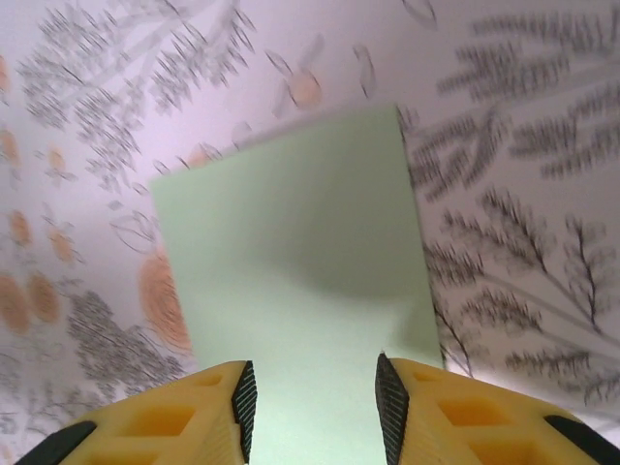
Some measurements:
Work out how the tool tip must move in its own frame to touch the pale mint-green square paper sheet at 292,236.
left: 0.7 cm, up: 2.1 cm and forward: 3.7 cm
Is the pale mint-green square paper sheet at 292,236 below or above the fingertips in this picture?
above
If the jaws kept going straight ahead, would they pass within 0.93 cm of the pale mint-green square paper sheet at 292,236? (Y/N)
N
